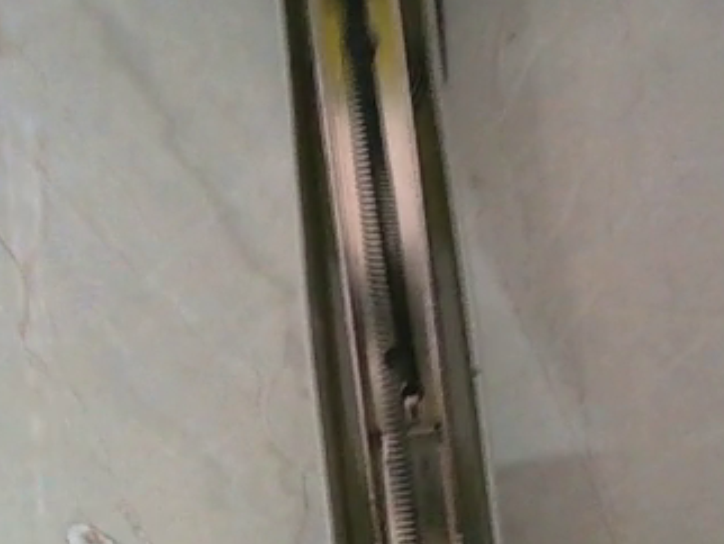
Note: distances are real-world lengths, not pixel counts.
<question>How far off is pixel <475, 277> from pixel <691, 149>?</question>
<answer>approx. 4.2 centimeters</answer>
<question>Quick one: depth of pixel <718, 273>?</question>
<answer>approx. 14.2 centimeters</answer>
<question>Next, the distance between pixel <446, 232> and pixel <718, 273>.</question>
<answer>approx. 4.9 centimeters</answer>
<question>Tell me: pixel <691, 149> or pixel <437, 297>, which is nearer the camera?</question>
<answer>pixel <437, 297></answer>
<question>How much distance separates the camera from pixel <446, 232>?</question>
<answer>approx. 12.6 centimeters</answer>
